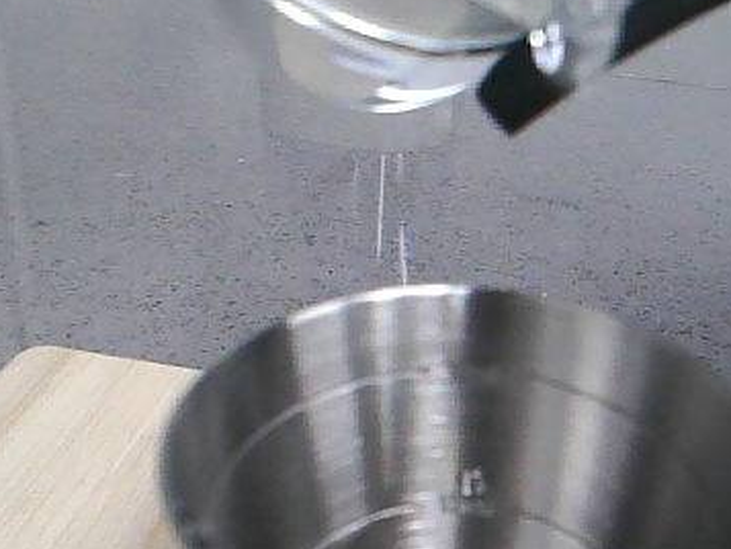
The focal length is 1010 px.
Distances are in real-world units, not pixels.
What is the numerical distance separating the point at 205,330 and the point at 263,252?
0.067 meters

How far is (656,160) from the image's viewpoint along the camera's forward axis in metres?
0.564

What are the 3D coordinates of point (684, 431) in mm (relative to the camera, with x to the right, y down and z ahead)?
(27, 13, 84)

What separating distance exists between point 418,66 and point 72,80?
0.584 metres

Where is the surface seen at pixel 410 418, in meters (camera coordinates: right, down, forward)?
(0.004, 0.014, 0.100)

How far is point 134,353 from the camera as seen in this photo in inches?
14.42

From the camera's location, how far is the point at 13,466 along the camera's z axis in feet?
0.928

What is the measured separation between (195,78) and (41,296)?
0.277 metres

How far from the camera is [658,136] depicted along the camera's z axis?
599 millimetres

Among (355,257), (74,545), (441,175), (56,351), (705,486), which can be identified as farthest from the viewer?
(441,175)

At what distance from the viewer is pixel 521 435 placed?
0.099m

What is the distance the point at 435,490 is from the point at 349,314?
0.86 inches

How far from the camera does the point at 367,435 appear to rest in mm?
99

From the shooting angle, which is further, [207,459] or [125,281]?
[125,281]

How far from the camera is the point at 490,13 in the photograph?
0.236 ft

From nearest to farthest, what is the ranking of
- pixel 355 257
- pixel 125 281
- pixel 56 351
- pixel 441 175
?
pixel 56 351 < pixel 125 281 < pixel 355 257 < pixel 441 175

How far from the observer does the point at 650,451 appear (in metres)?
0.088

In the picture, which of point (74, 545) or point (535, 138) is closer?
point (74, 545)

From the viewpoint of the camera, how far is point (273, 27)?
0.079m

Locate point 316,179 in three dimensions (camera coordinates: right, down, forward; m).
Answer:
(-0.024, -0.048, 0.514)

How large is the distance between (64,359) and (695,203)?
1.074 feet

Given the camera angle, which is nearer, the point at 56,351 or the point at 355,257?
the point at 56,351

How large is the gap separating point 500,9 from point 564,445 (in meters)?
0.044
